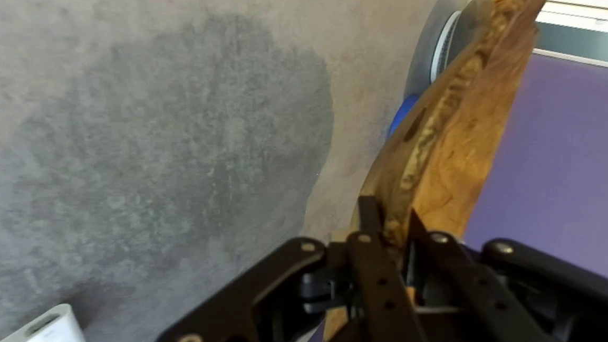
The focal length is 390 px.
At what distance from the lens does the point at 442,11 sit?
1.468 feet

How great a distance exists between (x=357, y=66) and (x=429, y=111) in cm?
20.0

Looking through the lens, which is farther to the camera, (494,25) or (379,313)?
(494,25)

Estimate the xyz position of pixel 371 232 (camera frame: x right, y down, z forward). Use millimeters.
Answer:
(23, 21, 130)

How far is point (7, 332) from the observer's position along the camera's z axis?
0.542 feet

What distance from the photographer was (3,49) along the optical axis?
12.9 centimetres

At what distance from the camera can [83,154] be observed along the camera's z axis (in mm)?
165

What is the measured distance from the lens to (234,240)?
0.282m

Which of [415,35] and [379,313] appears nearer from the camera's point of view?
[379,313]

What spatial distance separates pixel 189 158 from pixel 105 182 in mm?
47

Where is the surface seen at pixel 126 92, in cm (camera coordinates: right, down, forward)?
(-7.7, -3.4, 17.0)

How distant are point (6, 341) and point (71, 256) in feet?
0.133

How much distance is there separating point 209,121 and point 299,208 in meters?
0.152

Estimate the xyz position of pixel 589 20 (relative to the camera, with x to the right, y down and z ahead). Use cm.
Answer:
(181.7, -95.4, 244.5)

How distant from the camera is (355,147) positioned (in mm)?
400

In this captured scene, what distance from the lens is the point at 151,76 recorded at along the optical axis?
177 mm

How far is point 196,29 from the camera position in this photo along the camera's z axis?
0.613 ft

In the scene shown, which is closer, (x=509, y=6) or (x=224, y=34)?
(x=509, y=6)

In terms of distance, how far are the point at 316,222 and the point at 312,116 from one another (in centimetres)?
12.9

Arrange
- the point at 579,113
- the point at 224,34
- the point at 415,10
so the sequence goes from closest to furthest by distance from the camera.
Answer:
the point at 224,34
the point at 415,10
the point at 579,113

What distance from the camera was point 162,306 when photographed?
0.242 metres

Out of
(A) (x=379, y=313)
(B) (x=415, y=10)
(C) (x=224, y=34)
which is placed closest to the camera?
(A) (x=379, y=313)

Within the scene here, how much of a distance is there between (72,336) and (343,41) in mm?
254
